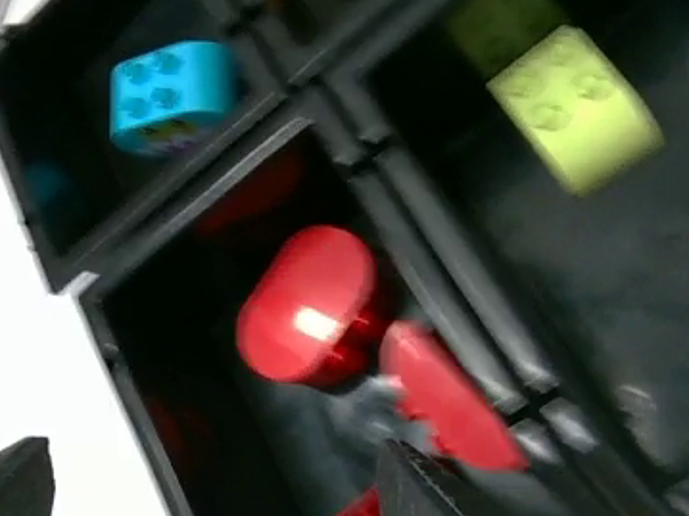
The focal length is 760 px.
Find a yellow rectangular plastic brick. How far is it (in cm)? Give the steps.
Location: (580, 116)
Opposite edges: (530, 49), (623, 169)
Span in the image = sqrt((623 - 530)^2 + (169 - 49)^2) = 152 px
Real span: about 5.2 cm
Depth = focal length * real span / span in the image = 760 * 5.2 / 152 = 26.0 cm
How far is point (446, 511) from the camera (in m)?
0.10
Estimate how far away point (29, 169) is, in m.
0.32
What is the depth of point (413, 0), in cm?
22.4
